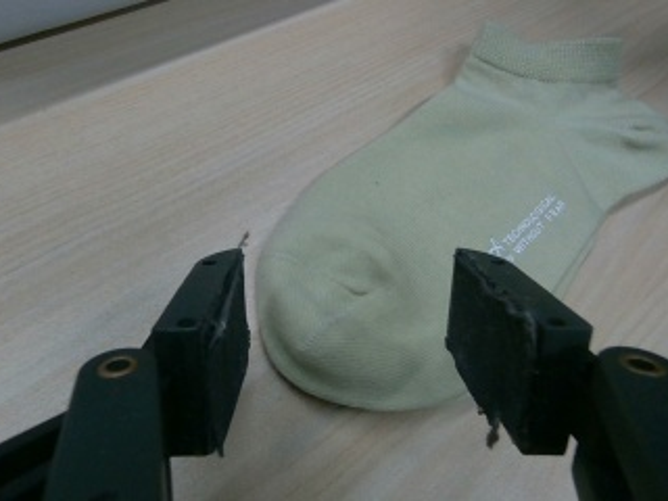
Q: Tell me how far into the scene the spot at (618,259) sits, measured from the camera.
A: Looks like 17.0 cm.
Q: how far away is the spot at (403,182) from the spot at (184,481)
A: 11.6 cm
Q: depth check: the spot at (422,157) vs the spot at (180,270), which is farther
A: The spot at (422,157) is further.
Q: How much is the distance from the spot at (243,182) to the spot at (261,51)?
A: It's about 6.8 cm.
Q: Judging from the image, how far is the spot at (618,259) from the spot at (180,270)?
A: About 15.4 cm, straight-line.
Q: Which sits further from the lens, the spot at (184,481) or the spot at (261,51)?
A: Probably the spot at (261,51).
